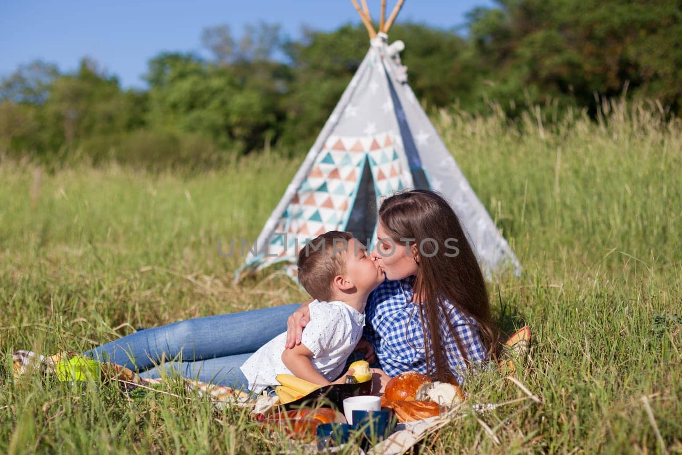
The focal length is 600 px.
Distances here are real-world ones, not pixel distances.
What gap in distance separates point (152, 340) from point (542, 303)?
5.91 feet

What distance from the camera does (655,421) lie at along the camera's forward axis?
5.34 feet

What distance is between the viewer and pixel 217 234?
5.36 metres

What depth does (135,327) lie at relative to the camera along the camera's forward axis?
10.6ft

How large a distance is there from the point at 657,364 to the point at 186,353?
6.16ft

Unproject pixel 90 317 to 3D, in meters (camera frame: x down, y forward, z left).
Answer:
(0.46, 3.05, 1.27)

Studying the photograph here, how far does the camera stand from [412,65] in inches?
865

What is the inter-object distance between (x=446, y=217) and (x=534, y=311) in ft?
2.50

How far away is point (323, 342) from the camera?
7.49 ft

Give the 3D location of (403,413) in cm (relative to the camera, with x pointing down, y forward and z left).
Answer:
(63, 203, -21)

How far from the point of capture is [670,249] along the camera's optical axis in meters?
3.39

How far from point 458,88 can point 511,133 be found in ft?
48.4

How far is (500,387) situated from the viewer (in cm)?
201

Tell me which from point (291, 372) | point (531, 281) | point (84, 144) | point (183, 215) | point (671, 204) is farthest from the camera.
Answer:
point (84, 144)

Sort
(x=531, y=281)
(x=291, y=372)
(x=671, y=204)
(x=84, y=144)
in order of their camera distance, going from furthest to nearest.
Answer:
(x=84, y=144), (x=671, y=204), (x=531, y=281), (x=291, y=372)

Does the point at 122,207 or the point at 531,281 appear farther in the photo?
the point at 122,207

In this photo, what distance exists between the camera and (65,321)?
2.95 metres

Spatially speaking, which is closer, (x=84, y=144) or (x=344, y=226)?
(x=344, y=226)

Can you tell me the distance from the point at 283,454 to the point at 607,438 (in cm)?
93

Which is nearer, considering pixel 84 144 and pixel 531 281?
pixel 531 281

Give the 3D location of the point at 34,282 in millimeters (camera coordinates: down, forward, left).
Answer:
(310, 3368, 1720)

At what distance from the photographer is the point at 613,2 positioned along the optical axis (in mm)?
14459

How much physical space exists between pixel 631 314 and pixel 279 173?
18.1 feet
